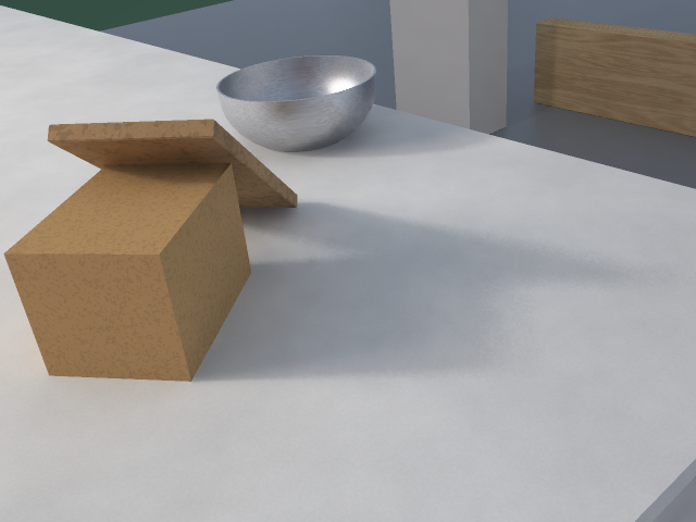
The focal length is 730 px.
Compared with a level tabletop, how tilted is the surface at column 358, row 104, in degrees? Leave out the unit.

80

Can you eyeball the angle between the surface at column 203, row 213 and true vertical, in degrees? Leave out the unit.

0

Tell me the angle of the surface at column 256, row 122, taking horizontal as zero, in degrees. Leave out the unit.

79

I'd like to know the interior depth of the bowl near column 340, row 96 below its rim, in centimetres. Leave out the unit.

2.6

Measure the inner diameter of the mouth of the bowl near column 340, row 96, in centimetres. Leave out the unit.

8.2

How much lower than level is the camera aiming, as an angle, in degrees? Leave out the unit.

30

